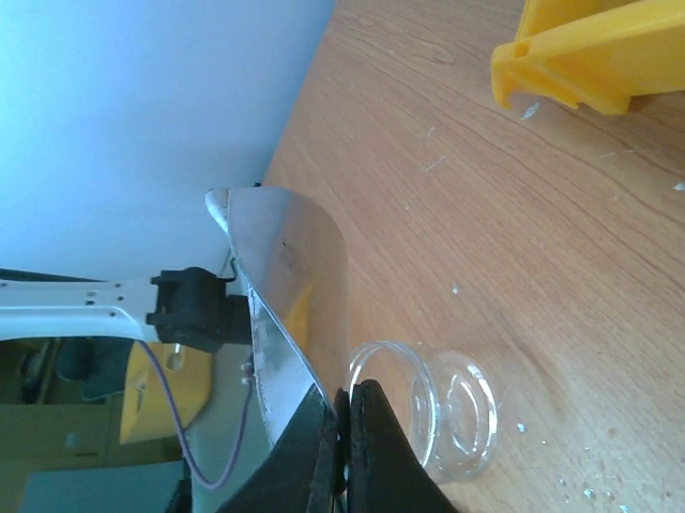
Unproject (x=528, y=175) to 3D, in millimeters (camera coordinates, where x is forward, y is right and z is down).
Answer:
(250, 111, -48)

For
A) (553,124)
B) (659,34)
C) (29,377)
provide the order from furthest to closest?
(29,377)
(553,124)
(659,34)

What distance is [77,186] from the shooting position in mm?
679

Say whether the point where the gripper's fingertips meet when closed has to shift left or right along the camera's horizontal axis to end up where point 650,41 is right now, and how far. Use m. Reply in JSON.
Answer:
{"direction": "right", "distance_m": 0.101}

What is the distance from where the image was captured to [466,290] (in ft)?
0.91

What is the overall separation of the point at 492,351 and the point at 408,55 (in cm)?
28.3

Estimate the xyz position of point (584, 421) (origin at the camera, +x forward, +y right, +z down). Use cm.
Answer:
(19.8, 11.5, 7.9)

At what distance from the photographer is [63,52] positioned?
0.56 metres

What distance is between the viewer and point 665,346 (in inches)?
6.89

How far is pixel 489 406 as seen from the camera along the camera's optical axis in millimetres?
245

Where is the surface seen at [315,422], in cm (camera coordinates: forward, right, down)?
(7.5, -0.5, 3.0)

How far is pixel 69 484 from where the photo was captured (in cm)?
240.1

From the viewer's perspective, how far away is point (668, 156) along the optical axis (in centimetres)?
18.6

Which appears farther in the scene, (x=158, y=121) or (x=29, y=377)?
(x=29, y=377)

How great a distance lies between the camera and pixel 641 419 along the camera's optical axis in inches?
7.02

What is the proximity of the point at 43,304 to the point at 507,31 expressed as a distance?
19.30 inches

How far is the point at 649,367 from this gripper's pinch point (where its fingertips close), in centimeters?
15.6

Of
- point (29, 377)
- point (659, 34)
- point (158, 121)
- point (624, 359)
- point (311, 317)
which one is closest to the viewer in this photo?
point (311, 317)

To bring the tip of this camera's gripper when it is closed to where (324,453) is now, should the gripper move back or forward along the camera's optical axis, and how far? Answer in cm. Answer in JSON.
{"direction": "back", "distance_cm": 2.8}

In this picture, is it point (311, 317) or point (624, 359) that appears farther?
point (624, 359)

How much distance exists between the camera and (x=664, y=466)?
169mm

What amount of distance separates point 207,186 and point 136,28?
0.26 m

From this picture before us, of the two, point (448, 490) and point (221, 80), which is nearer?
point (448, 490)

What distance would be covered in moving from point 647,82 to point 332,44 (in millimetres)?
454

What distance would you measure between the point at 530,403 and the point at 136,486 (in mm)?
2938

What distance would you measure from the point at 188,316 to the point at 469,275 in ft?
1.03

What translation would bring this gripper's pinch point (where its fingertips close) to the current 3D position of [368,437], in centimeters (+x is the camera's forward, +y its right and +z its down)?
(-2.5, 0.3, -0.3)
